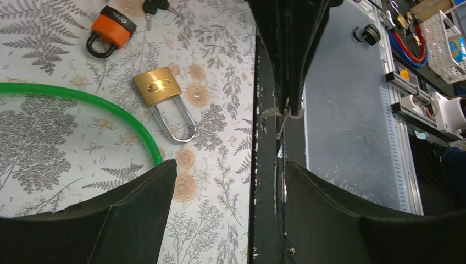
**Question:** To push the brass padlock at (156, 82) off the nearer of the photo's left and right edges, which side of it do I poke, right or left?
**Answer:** right

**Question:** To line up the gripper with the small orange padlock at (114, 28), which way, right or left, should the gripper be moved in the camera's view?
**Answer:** left

